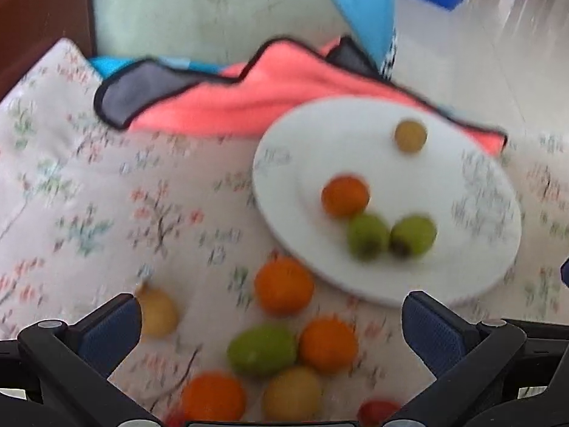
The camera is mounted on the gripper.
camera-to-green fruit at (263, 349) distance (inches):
8.4
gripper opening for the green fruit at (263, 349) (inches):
1.4
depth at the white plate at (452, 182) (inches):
13.5
